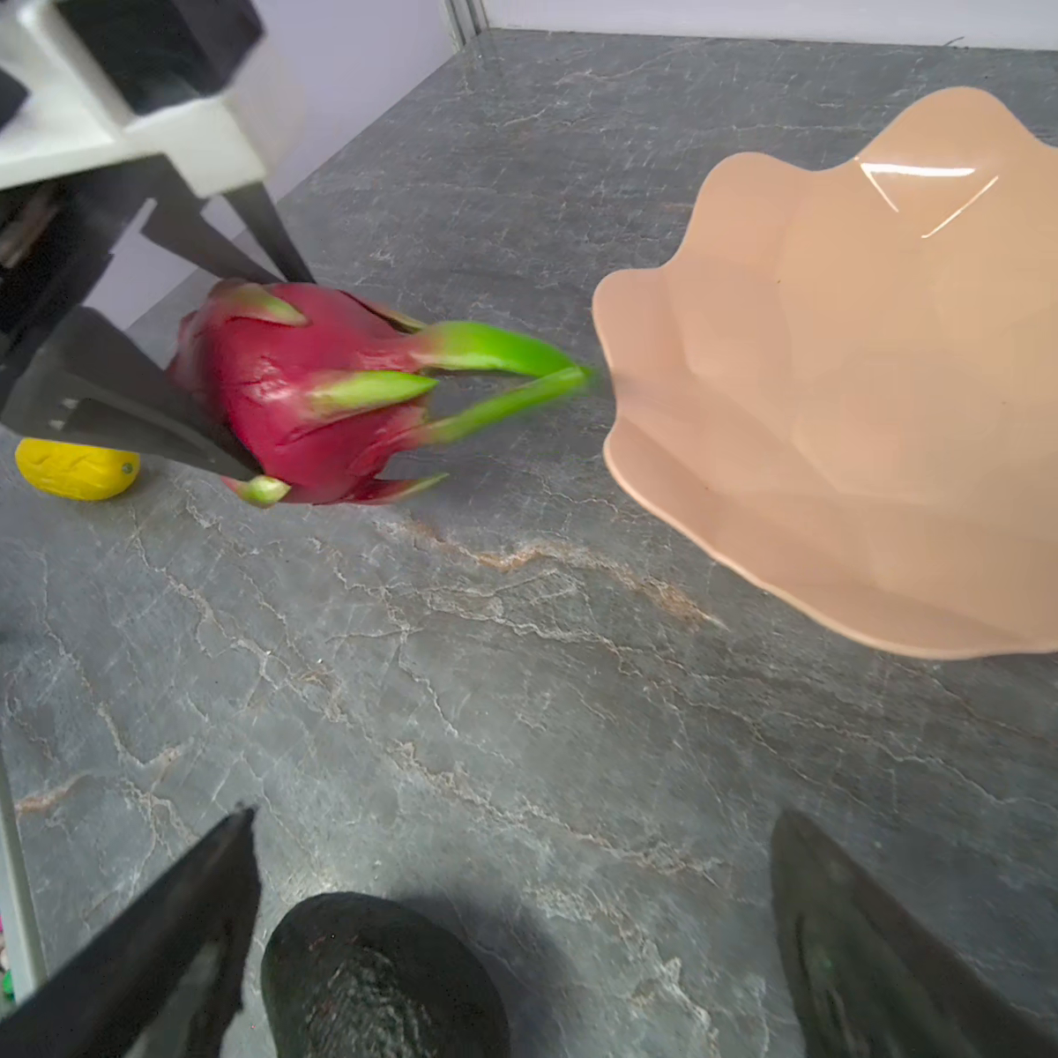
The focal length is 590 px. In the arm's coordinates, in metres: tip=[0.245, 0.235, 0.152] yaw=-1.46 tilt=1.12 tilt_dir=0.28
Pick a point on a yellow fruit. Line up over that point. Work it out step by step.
Yellow fruit: pixel (76, 472)
Where the gripper would land: (638, 909)
Error right in the picture: about -0.343 m
Error up in the picture: about 0.241 m
Picture right, in the arm's axes = (cos(yaw), sin(yaw)) = (cos(-1.46), sin(-1.46)) = (0.111, -0.994)
Picture up, in the arm's axes = (-sin(yaw), cos(yaw)) = (0.994, 0.111)
Move = error right * picture right + error up * picture up = -0.343 * (0.111, -0.994) + 0.241 * (0.994, 0.111) = (0.201, 0.368) m
Target = tip + move = (0.245, 0.235) + (0.201, 0.368) = (0.446, 0.603) m
Distance to move = sqrt(0.201^2 + 0.368^2) = 0.419 m
Lined up before moving (within 0.02 m)? 0.419 >= 0.02, so no
